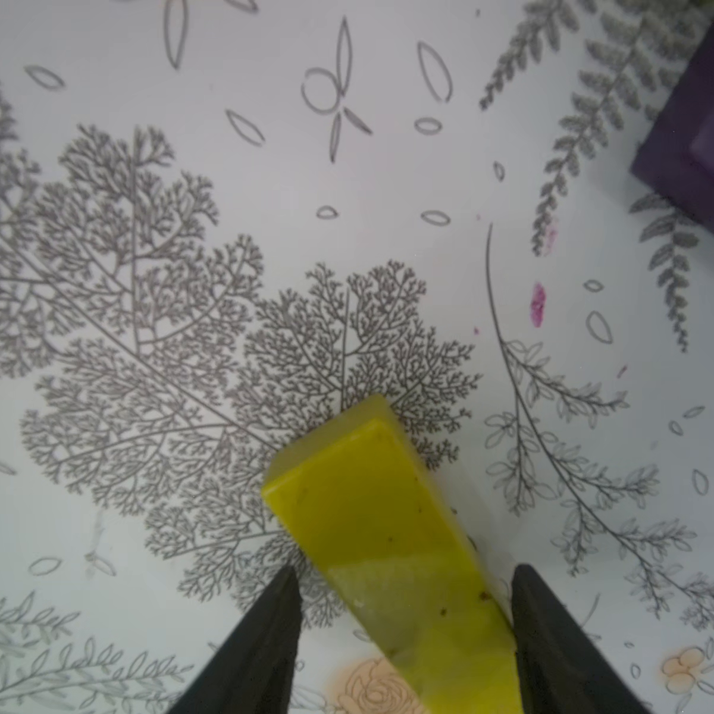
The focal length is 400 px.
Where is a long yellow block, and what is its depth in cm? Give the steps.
Position in the image: (353, 497)
Edges: (351, 610), (468, 541)
Apparent size = sqrt((468 - 351)^2 + (610 - 541)^2) = 136 px
True size: about 2.9 cm
Depth = focal length * true size / apparent size = 400 * 2.9 / 136 = 8.5 cm
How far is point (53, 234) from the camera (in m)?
0.074
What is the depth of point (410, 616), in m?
0.089
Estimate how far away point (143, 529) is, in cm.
9.2
